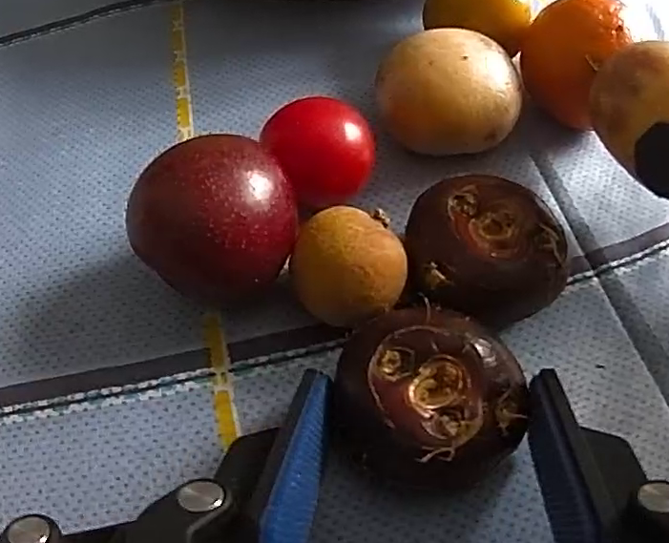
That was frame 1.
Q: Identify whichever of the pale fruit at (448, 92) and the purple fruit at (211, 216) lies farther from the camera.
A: the pale fruit
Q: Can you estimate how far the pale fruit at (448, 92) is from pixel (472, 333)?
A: 0.072 meters
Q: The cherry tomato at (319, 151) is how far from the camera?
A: 0.147 meters
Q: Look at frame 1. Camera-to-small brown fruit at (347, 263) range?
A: 0.130 meters
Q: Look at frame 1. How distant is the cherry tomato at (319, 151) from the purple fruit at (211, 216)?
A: 0.038 meters
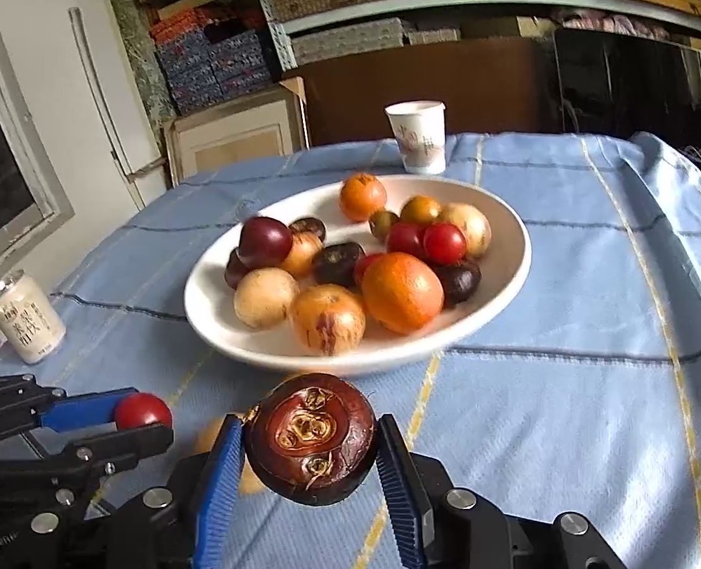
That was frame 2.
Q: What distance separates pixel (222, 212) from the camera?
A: 0.514 meters
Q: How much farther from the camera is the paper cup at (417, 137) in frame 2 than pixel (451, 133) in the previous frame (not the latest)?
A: 0.287 meters
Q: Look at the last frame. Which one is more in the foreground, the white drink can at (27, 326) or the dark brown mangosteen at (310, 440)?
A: the dark brown mangosteen
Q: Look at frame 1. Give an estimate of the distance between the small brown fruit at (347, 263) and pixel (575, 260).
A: 0.070 meters
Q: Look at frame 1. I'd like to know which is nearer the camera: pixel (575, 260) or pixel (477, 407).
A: pixel (477, 407)
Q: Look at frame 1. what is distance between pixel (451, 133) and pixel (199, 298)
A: 0.083 meters
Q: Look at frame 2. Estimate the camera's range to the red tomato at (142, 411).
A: 0.165 meters
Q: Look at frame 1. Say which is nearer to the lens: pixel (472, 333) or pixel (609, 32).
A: pixel (472, 333)
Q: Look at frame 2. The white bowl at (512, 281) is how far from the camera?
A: 0.210 meters
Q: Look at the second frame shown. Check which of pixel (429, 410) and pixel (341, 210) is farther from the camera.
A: pixel (341, 210)
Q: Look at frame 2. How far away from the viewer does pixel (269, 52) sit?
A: 1.303 meters
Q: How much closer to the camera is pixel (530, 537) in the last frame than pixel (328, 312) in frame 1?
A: 0.067 meters
